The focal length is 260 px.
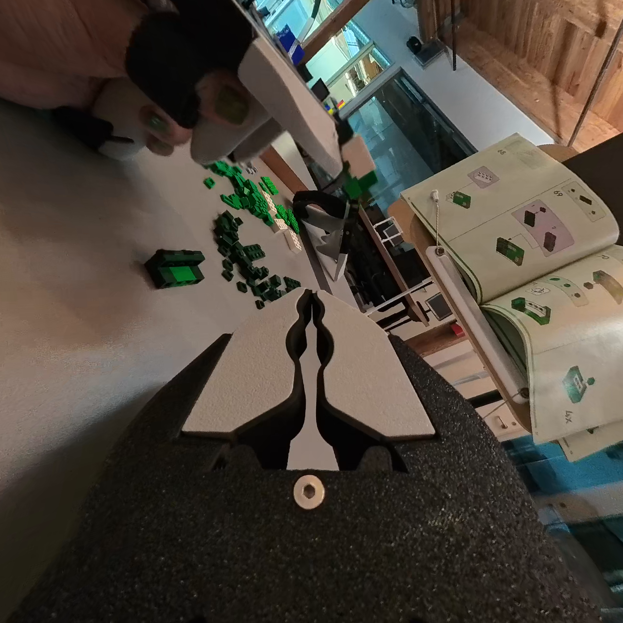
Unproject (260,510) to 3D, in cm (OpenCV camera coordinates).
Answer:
(-0.9, 3.6, 4.7)

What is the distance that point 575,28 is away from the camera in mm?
2732

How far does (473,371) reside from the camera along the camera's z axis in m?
3.23

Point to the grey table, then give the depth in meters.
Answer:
[84,303], 0.113 meters

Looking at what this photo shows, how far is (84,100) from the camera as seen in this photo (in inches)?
5.37

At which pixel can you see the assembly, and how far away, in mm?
[364, 180], 128 mm

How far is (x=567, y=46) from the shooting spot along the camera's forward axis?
2.90 metres

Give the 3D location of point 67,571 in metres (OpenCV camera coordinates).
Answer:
(-0.040, 0.043, 0.043)

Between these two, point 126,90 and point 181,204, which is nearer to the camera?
point 126,90

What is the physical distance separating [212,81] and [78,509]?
0.518ft

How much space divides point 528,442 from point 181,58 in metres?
3.98

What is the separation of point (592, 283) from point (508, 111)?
4878 mm

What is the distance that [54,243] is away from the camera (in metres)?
0.12

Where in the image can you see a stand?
(472, 320)

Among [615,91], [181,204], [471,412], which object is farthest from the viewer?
[615,91]

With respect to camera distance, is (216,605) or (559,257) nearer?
(216,605)

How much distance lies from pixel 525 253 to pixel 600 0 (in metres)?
3.82

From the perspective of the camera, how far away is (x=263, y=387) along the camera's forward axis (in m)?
0.07

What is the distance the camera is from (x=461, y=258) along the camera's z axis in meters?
0.32

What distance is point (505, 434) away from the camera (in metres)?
2.93
